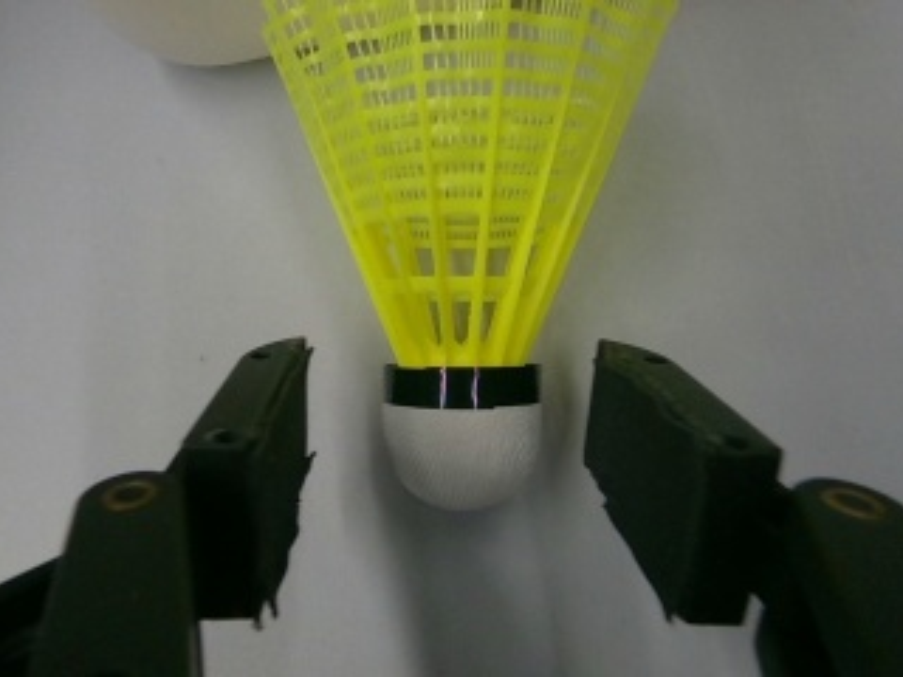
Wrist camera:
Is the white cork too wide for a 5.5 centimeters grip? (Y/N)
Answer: N
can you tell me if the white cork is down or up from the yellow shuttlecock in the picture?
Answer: down
